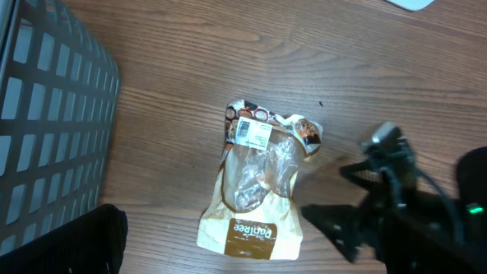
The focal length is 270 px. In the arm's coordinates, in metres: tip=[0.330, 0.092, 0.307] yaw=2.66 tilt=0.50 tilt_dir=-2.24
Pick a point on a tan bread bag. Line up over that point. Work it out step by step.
Tan bread bag: at (250, 227)
Going straight down, the gripper lands at: (228, 156)
Error right in the image ~ 0.031 m
Error up in the image ~ -0.098 m
Image right, in the arm's axes = (cos(yaw), sin(yaw)) = (cos(2.66), sin(2.66)) = (-0.886, 0.463)
Image up, in the arm's axes = (-sin(yaw), cos(yaw)) = (-0.463, -0.886)
Move = error right * image right + error up * image up = 0.031 * (-0.886, 0.463) + (-0.098) * (-0.463, -0.886) = (0.018, 0.101) m
New position = tip + move = (0.330, 0.092) + (0.018, 0.101) = (0.348, 0.193) m
Length of the move = sqrt(0.018**2 + 0.101**2) = 0.103 m
Lined up to begin with (within 0.02 m)? 0.103 >= 0.02, so no
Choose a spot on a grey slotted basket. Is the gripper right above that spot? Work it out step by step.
Grey slotted basket: at (53, 77)
Going straight down, the gripper lands at: (228, 156)
Error right in the image ~ -0.142 m
Error up in the image ~ 0.073 m
Image right, in the arm's axes = (cos(yaw), sin(yaw)) = (cos(2.66), sin(2.66)) = (-0.886, 0.463)
Image up, in the arm's axes = (-sin(yaw), cos(yaw)) = (-0.463, -0.886)
Move = error right * image right + error up * image up = -0.142 * (-0.886, 0.463) + 0.073 * (-0.463, -0.886) = (0.092, -0.130) m
New position = tip + move = (0.330, 0.092) + (0.092, -0.130) = (0.422, -0.038) m
Length of the move = sqrt(0.092**2 + (-0.130)**2) = 0.159 m
Lined up (within 0.02 m)? 0.159 >= 0.02, so no
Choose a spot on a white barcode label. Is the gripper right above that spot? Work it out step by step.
White barcode label: at (253, 130)
Going straight down, the gripper lands at: (228, 156)
Error right in the image ~ 0.034 m
Error up in the image ~ 0.038 m
Image right, in the arm's axes = (cos(yaw), sin(yaw)) = (cos(2.66), sin(2.66)) = (-0.886, 0.463)
Image up, in the arm's axes = (-sin(yaw), cos(yaw)) = (-0.463, -0.886)
Move = error right * image right + error up * image up = 0.034 * (-0.886, 0.463) + 0.038 * (-0.463, -0.886) = (-0.048, -0.018) m
New position = tip + move = (0.330, 0.092) + (-0.048, -0.018) = (0.282, 0.074) m
Length of the move = sqrt((-0.048)**2 + (-0.018)**2) = 0.051 m
Lined up (within 0.02 m)? 0.051 >= 0.02, so no
